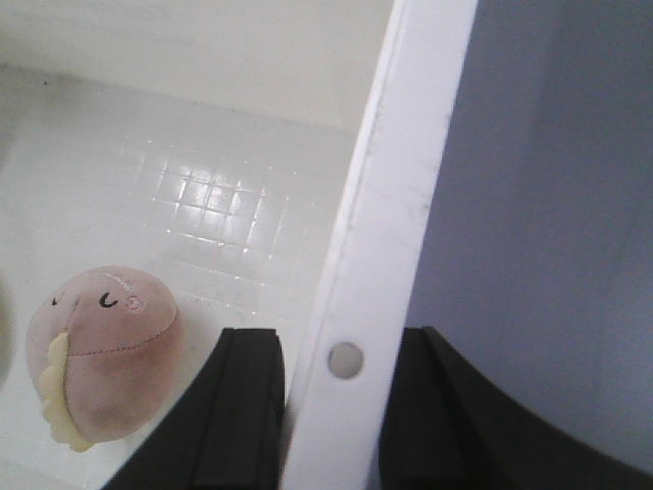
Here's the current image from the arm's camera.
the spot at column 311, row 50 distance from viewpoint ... 0.277 meters
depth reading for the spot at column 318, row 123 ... 0.295 meters
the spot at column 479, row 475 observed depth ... 0.073 meters
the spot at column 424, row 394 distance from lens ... 0.092 meters
